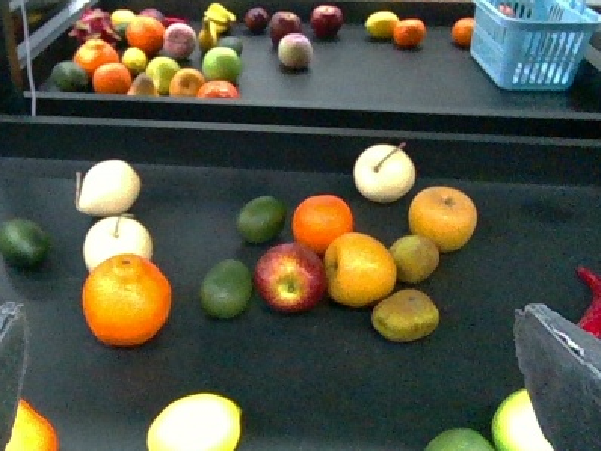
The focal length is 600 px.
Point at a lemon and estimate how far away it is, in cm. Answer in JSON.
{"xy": [195, 433], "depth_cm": 49.9}
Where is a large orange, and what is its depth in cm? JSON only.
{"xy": [323, 217], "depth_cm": 75.8}
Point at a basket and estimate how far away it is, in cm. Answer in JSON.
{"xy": [530, 49], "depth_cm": 124.5}
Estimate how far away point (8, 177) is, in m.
0.97
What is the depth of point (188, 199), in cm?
90.4
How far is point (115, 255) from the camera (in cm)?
65.5
